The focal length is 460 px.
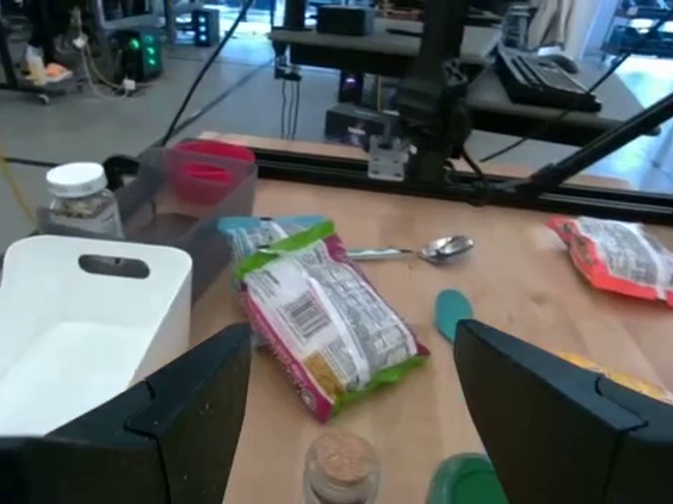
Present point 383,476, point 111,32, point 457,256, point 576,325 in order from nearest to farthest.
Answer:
1. point 383,476
2. point 576,325
3. point 457,256
4. point 111,32

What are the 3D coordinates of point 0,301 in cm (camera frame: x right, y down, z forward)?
(-24.0, 3.6, 30.6)

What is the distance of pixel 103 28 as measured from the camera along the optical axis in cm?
411.6

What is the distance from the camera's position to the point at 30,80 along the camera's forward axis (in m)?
3.756

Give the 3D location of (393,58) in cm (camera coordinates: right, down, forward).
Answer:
(11.7, -40.5, 96.0)

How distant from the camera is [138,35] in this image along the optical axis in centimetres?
439.0

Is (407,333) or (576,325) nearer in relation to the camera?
(407,333)

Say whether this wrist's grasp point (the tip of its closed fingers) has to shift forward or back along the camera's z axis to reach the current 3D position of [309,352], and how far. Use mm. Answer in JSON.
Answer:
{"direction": "forward", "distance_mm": 203}

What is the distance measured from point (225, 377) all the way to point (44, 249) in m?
0.319

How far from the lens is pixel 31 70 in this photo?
12.280 ft

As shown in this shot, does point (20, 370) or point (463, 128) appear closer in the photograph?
point (20, 370)

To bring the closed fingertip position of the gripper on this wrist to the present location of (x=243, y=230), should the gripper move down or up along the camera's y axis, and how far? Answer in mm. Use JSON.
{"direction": "up", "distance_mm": 40}

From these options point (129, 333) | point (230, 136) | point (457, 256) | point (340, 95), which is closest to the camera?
point (129, 333)

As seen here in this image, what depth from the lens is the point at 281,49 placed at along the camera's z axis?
3.385 feet

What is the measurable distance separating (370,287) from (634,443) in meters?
0.326

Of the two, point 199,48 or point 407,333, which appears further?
point 199,48

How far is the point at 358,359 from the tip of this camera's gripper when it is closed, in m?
0.219

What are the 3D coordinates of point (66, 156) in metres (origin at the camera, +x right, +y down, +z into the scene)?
(-1.719, -0.611, 2.774)

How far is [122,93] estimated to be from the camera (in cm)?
410.1

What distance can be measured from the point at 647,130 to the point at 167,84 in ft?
15.343

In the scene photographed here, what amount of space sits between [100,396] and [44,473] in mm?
319

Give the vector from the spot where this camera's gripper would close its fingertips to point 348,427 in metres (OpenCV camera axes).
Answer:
(0.005, 0.102, 0.204)

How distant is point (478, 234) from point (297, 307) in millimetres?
327

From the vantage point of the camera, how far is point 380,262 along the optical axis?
499mm

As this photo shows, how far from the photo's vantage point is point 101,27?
410.1 centimetres

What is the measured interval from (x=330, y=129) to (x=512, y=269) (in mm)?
2941

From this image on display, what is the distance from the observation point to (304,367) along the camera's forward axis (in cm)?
31.1
